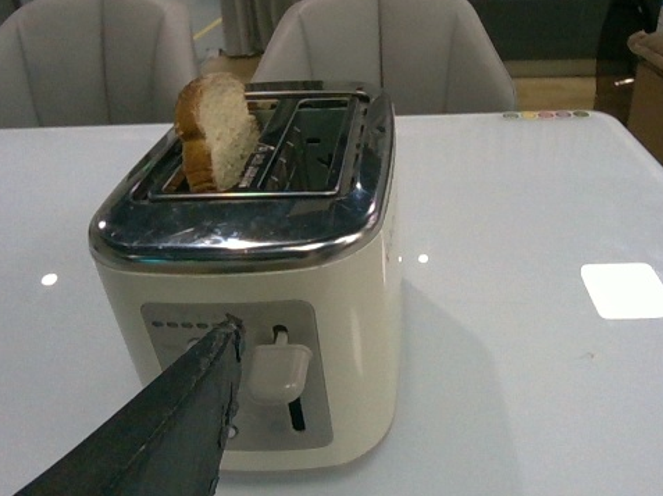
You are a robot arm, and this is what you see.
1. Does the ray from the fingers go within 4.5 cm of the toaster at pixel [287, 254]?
No
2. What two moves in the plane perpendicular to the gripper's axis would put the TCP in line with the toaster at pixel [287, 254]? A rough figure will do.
The alignment correction needed for the toaster at pixel [287, 254] in the tool frame is 6 cm left and 8 cm down.
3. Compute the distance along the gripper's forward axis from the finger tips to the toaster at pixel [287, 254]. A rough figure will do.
In the gripper's forward direction, the gap from the tips to the toaster at pixel [287, 254] measures 13 cm.
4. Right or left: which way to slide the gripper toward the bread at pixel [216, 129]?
Compared with the jaws, the bread at pixel [216, 129] is off to the left.
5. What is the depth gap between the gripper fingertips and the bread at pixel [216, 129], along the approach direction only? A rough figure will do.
The forward distance from the fingertips along the approach axis to the bread at pixel [216, 129] is 24 cm.
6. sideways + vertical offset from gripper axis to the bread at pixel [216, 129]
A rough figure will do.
Aligning the claw with the bread at pixel [216, 129] in the tool frame takes 12 cm left and 6 cm down.
